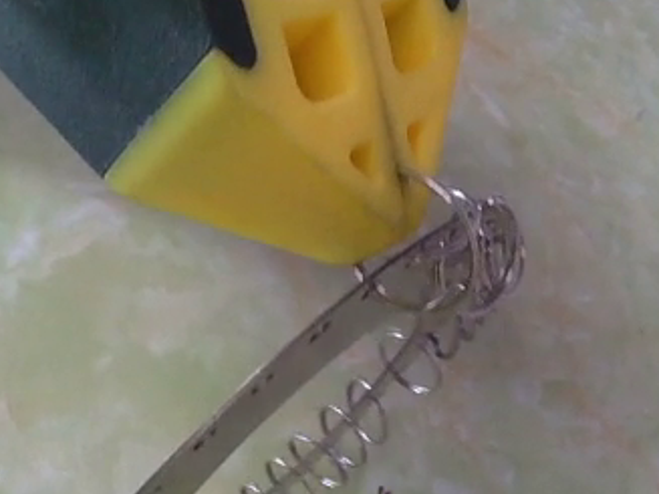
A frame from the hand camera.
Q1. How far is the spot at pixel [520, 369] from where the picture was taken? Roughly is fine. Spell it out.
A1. thirty-one centimetres

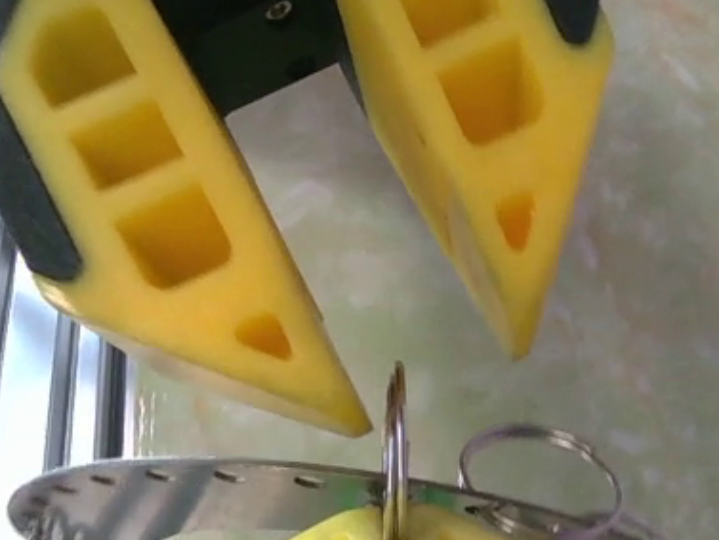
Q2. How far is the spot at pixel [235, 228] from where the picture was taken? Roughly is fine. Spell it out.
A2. nine centimetres

